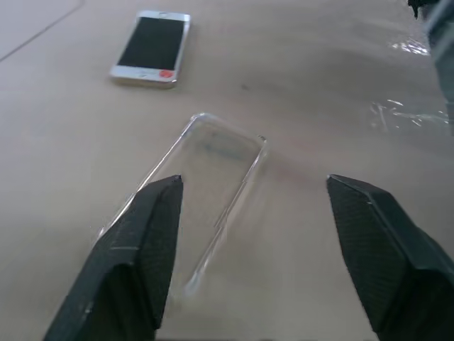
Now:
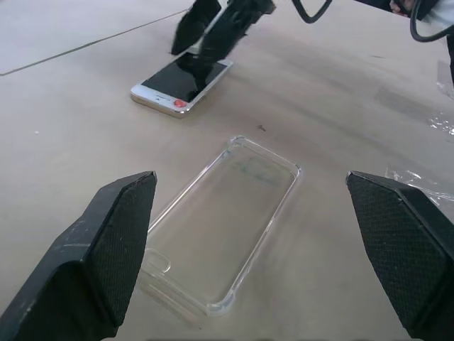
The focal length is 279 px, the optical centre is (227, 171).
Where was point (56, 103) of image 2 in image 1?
[40, 101]
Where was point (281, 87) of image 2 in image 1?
[254, 37]
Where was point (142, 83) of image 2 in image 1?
[119, 63]
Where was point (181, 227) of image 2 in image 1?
[202, 196]
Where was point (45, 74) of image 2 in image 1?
[14, 71]
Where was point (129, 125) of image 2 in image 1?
[121, 109]
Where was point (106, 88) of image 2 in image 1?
[84, 74]
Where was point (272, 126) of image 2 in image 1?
[256, 81]
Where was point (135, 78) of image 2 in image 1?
[110, 57]
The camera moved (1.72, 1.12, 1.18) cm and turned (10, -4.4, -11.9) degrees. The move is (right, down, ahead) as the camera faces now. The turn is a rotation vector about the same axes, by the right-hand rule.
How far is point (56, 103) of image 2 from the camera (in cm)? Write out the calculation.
Match in image 1: (40, 101)
Lens distortion: small
With the camera's turn undone = (40, 101) rotated by (-10, 4.4, 11.9) degrees = (87, 121)
Parallax in x = 87 - 56 = 31 px
Pixels from centre = 87 - 227 = -140 px
Depth = (focal length · move right - pixels from centre · move ahead) / parallax = (279 · 1.72 - (-140) · 1.18) / 31 = (479.88 - (-165.2)) / 31 = 645.08 / 31 = 20.8 cm
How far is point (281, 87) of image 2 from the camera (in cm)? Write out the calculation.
Match in image 1: (254, 37)
Lens distortion: small
With the camera's turn undone = (254, 37) rotated by (-10, 4.4, 11.9) degrees = (294, 101)
Parallax in y = 101 - 87 = 14 px
Pixels from centre = 101 - 171 = -70 px
Depth = (focal length · move down - pixels from centre · move ahead) / parallax = (279 · 1.12 - (-70) · 1.18) / 14 = (312.48 - (-82.6)) / 14 = 395.08 / 14 = 28.2 cm
